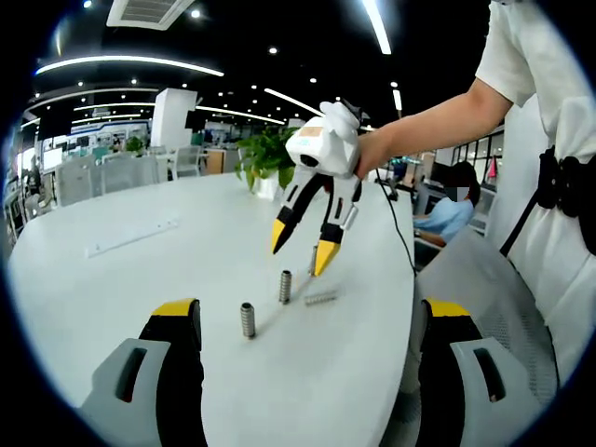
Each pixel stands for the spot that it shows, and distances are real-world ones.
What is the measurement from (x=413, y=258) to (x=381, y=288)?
0.658 ft

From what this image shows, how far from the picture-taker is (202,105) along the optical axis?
477.8 centimetres

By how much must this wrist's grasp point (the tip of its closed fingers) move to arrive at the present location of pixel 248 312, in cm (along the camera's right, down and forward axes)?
(-6.8, 4.4, 7.8)

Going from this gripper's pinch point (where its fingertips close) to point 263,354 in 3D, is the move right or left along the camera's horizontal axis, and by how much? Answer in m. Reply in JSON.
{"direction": "left", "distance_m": 0.056}

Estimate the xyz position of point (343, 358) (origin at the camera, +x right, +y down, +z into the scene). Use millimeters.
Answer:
(45, 172, 199)

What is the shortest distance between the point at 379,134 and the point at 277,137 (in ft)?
1.791

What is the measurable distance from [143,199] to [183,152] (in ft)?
7.798

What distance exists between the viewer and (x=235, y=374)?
0.508ft

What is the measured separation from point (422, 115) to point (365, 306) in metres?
0.311

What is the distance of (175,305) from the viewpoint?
3.13 inches

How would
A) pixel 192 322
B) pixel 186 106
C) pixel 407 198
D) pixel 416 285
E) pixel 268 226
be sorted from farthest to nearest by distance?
pixel 186 106 > pixel 407 198 > pixel 268 226 > pixel 416 285 > pixel 192 322

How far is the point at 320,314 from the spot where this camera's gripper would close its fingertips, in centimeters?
17.7

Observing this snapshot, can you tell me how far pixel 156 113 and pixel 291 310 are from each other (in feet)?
19.582

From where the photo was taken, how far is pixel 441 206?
1063mm

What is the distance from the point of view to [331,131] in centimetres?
18.7

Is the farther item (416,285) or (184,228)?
(184,228)

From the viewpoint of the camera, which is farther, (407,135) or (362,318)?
(362,318)

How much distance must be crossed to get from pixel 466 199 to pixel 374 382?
118.5 cm

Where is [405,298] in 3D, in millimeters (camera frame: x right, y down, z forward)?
(185, 149, 318)

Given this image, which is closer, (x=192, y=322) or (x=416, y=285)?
(x=192, y=322)

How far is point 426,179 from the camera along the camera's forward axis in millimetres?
3053

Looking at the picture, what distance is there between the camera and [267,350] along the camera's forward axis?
197 mm

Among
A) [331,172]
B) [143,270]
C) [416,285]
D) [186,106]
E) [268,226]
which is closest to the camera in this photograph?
[331,172]

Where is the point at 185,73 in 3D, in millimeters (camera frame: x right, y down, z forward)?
(-2799, -3371, 2962)

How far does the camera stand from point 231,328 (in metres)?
0.217

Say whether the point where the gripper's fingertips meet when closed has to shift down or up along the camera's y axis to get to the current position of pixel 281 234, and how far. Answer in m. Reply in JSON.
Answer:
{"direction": "up", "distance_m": 0.039}

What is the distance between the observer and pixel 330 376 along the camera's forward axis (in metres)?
0.171
